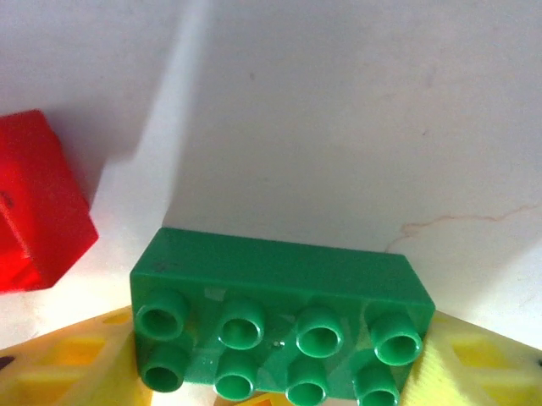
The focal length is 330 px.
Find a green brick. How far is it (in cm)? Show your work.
Position in the image: (238, 315)
Edges: (132, 306), (422, 339)
Size in the image = √((422 - 132)² + (339 - 306)²) = 292 px
Actual size ≈ 6.2 cm
Depth = focal length · actual size / size in the image = 330 · 6.2 / 292 = 7.0 cm
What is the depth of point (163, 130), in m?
0.072
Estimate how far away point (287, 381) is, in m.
0.079
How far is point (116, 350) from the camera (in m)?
0.070
